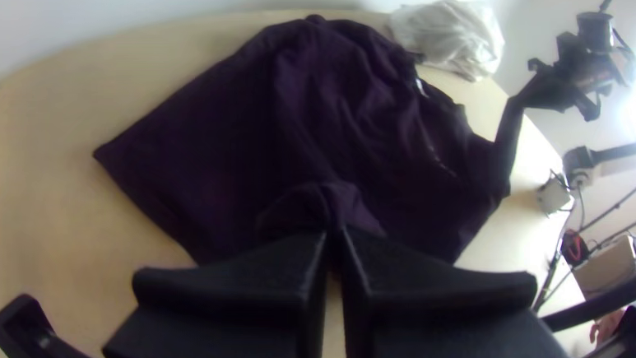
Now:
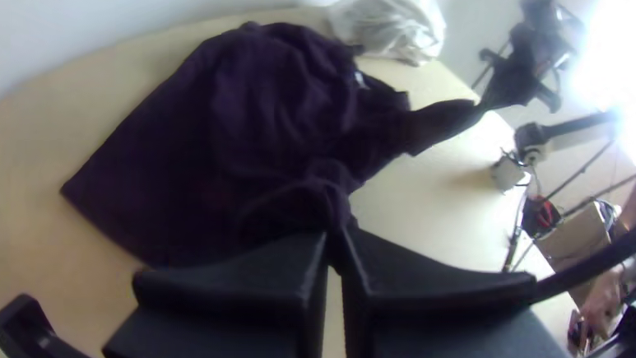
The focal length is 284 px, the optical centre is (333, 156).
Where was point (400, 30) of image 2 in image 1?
[462, 41]
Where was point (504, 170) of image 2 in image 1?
[551, 193]
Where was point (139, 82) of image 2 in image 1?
[196, 59]
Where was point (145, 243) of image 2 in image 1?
[183, 218]
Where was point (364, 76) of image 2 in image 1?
[424, 84]
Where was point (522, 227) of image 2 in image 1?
[562, 253]
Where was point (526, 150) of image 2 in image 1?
[575, 173]
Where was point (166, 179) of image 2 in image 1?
[216, 156]
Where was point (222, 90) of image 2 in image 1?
[283, 77]
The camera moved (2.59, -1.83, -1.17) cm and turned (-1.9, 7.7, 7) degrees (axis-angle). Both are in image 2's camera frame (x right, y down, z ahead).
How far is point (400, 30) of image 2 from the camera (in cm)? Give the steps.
In image 1: (462, 41)
Lens distortion: too large to triangulate
Depth: about 56.1 cm
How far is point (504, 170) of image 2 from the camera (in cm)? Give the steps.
In image 1: (551, 193)
Lens distortion: too large to triangulate
Depth: about 52.8 cm
